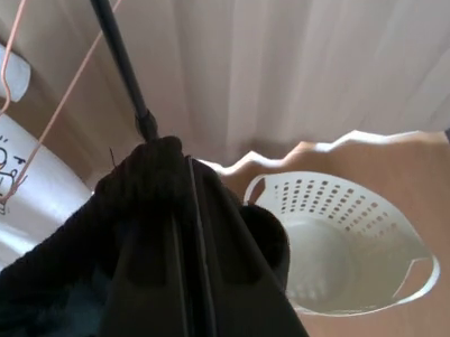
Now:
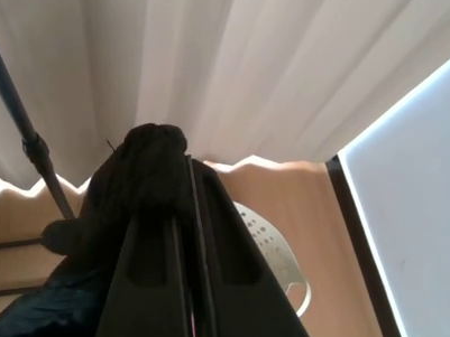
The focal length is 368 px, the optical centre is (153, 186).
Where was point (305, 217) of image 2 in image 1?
[425, 192]
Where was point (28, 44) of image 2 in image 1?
[127, 42]
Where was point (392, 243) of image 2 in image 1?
out of view
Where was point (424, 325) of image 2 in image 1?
out of view
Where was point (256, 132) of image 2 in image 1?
[356, 103]
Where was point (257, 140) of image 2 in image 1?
[358, 112]
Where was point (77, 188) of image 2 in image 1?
hidden
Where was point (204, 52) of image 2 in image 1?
[293, 22]
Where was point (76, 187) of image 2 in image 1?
hidden
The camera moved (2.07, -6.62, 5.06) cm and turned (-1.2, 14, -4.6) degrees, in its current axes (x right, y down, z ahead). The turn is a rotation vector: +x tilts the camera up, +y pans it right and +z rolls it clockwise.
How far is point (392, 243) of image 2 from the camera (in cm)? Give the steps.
Same point in image 1: out of view, so can't triangulate
Depth by eye ~ 119.7 cm
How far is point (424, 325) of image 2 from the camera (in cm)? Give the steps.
Same point in image 1: out of view, so can't triangulate
Depth by eye ~ 109.1 cm
